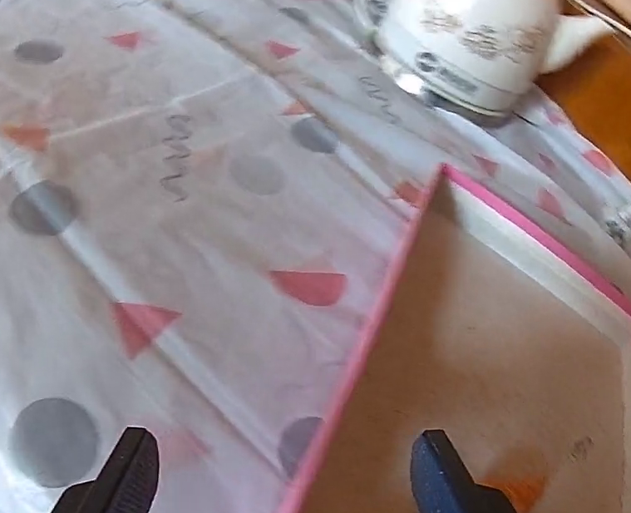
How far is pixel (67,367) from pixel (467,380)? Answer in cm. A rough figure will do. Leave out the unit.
17

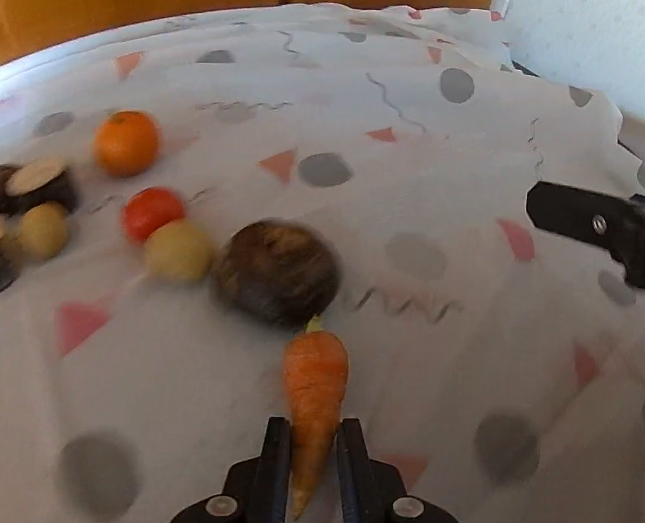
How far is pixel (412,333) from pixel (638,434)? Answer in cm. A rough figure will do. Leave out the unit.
13

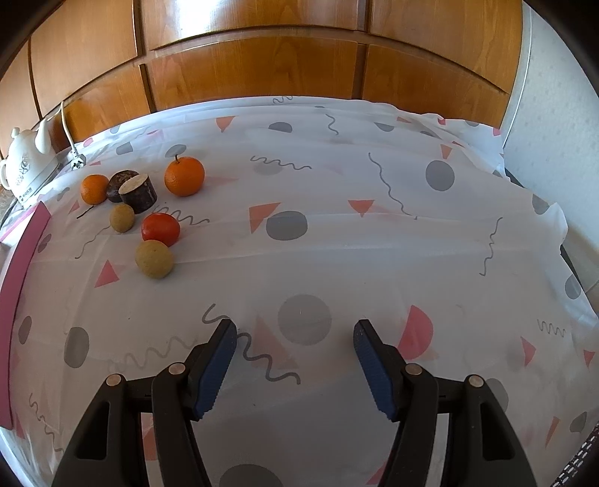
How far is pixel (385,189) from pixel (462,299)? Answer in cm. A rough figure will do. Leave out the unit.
13

